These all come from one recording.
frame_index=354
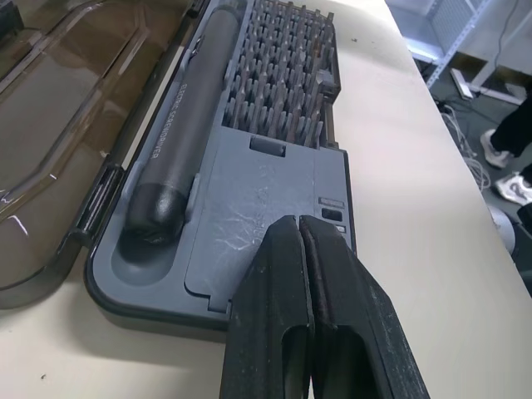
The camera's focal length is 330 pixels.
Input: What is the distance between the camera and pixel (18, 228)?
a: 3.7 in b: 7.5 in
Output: a
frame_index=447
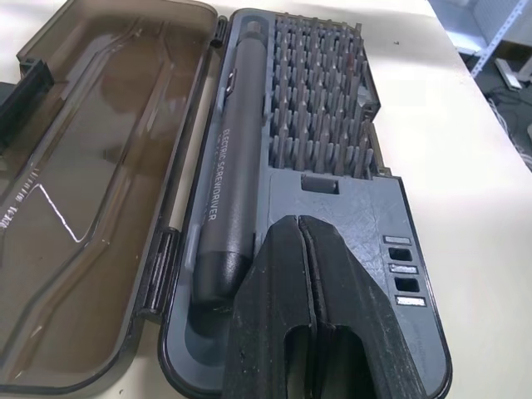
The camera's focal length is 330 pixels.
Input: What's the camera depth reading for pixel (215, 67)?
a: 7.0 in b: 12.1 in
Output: a
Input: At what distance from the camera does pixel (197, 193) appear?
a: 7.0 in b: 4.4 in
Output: b
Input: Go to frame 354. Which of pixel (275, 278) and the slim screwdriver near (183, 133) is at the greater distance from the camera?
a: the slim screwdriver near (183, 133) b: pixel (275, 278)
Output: a
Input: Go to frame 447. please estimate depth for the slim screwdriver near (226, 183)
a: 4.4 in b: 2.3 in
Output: a
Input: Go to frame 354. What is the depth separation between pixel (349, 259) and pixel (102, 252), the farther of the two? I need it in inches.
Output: 0.8 in
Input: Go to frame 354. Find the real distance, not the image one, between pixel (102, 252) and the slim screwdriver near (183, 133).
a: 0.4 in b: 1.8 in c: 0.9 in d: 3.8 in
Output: b
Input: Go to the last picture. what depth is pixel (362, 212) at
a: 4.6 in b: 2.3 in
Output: a
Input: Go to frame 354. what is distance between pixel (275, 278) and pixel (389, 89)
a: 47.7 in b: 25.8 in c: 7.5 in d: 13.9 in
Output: c
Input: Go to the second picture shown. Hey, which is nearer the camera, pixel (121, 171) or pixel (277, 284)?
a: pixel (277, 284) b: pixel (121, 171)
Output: a
